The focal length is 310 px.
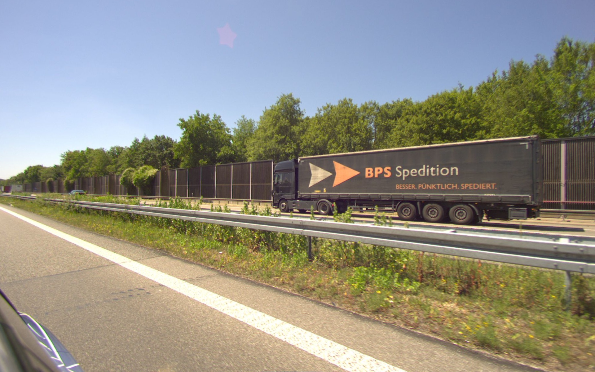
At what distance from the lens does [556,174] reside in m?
12.6

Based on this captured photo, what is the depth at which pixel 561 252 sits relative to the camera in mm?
3435

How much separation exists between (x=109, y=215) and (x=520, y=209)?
60.0ft

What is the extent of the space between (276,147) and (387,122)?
12658 mm

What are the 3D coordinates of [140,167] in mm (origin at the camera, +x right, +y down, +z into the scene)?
(-32070, -3541, 65037)

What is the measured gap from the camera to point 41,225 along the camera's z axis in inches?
510

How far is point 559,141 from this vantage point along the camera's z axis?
12.6 metres

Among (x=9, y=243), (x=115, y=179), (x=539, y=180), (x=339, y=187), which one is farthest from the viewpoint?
(x=115, y=179)

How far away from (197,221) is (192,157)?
4155cm

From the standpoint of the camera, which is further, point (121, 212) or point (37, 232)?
point (121, 212)

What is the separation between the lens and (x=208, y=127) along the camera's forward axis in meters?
48.3

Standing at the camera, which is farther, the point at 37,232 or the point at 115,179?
the point at 115,179

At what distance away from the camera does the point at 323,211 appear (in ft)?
67.5

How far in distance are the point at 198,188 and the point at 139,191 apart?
21.5 m

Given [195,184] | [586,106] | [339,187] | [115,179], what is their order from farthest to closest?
[115,179], [195,184], [586,106], [339,187]

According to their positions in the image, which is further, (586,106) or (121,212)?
(586,106)

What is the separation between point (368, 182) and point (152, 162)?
183 feet

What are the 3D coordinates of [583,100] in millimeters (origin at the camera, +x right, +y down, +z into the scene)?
(18545, -5226, 19731)

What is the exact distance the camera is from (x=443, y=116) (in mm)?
24648

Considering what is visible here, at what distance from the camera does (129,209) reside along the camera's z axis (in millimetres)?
12022

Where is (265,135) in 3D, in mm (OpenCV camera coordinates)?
(-3447, -5996, 39029)

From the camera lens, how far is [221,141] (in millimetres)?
46813

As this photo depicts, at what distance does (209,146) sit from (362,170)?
107 ft
